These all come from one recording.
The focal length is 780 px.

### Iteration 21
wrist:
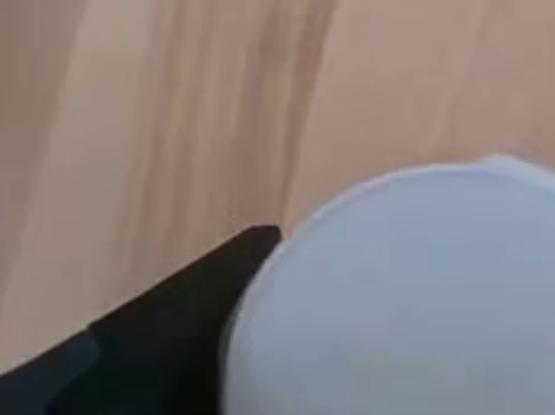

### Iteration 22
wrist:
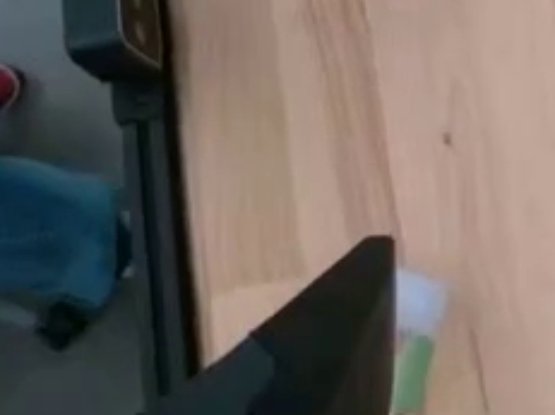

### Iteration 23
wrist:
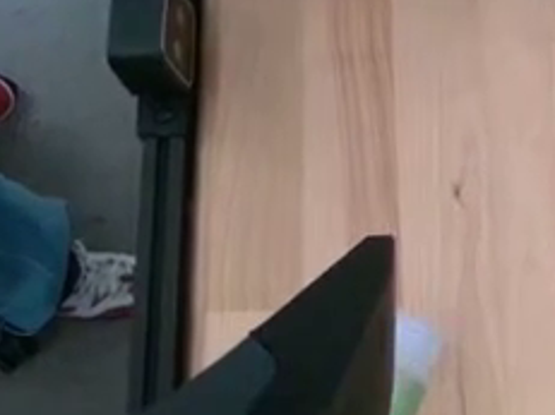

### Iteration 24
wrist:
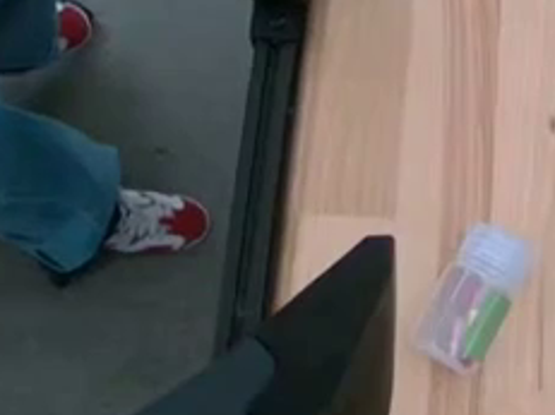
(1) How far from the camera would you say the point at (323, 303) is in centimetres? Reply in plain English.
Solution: Measured from the camera, the point at (323, 303) is 8.2cm away.
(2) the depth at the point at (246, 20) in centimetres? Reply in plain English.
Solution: From the viewpoint of this photo, the point at (246, 20) is 128.5cm away.
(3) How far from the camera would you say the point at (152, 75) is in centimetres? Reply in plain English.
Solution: From where the picture was taken, the point at (152, 75) is about 128.9cm away.
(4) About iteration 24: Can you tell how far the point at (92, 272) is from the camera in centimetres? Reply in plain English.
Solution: The depth at the point at (92, 272) is 122.1cm.
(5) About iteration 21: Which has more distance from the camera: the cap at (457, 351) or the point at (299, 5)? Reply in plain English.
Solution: Between the point at (299, 5) and the cap at (457, 351), the greater distance from the camera belongs to the point at (299, 5).
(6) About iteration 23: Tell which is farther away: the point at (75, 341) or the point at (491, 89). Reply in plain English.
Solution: Of the point at (75, 341) and the point at (491, 89), the one sitting further away is the point at (75, 341).
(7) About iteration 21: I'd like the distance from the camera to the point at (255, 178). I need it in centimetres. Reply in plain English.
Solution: The point at (255, 178) has a depth from the camera of 14.6cm.
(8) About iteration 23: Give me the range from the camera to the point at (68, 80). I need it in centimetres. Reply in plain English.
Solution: The range from the camera to the point at (68, 80) is 131.2cm.
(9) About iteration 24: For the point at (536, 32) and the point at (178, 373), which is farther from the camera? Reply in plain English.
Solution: Between the point at (536, 32) and the point at (178, 373), the one lying at greater depth is the point at (178, 373).
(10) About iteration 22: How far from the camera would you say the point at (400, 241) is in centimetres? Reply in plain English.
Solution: The point at (400, 241) has a depth from the camera of 36.6cm.
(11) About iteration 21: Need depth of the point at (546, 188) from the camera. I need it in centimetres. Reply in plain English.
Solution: The distance from the camera to the point at (546, 188) comes out to 7.2cm.
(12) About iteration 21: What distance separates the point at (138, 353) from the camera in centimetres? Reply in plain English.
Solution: From the lens, the point at (138, 353) is about 7.3cm away.
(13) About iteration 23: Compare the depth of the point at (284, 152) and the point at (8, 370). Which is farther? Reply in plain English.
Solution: Between the point at (284, 152) and the point at (8, 370), the one lying at greater depth is the point at (8, 370).
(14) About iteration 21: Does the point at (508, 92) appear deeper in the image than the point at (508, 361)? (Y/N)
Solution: Y
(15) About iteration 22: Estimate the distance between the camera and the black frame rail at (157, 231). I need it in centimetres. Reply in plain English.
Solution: From the lens, the black frame rail at (157, 231) is about 38.9cm away.
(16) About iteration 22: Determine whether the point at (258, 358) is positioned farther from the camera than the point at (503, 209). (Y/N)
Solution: N
